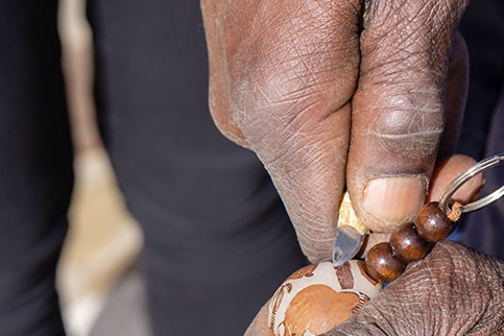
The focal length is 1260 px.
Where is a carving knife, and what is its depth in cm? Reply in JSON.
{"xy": [348, 233], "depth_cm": 34.3}
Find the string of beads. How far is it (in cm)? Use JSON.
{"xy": [411, 241], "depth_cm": 33.1}
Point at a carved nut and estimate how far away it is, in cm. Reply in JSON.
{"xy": [317, 301], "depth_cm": 33.3}
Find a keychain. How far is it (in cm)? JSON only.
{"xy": [379, 265], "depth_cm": 33.6}
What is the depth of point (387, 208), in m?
0.335
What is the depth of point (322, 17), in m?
0.318
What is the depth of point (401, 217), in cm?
33.9
